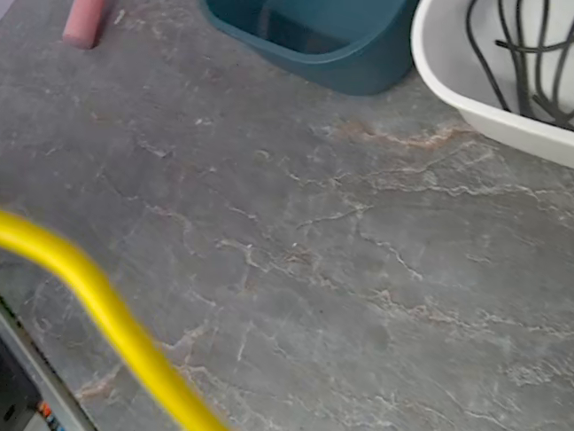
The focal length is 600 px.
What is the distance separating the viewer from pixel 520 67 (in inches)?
13.25

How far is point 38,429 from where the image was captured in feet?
1.466

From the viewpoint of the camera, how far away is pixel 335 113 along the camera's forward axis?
401mm

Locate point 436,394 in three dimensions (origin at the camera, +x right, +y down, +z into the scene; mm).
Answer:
(81, 87, 318)

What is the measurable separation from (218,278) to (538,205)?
0.209 metres

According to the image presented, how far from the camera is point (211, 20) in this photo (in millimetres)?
389

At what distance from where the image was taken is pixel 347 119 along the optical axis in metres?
0.396

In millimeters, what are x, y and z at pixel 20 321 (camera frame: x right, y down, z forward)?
(-201, 73, 491)

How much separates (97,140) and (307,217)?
8.56 inches

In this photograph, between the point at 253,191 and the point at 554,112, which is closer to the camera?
the point at 554,112

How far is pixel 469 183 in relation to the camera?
34.0 cm

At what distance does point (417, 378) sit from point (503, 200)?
0.103m

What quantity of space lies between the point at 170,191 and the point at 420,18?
228mm

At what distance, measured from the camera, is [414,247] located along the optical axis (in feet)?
1.135

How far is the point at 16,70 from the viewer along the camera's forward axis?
601mm

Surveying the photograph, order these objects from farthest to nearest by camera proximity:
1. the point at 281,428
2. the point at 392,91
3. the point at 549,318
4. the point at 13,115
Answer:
the point at 13,115 > the point at 392,91 > the point at 281,428 > the point at 549,318

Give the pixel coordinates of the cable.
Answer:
[75,263]

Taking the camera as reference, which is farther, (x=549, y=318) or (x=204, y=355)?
(x=204, y=355)
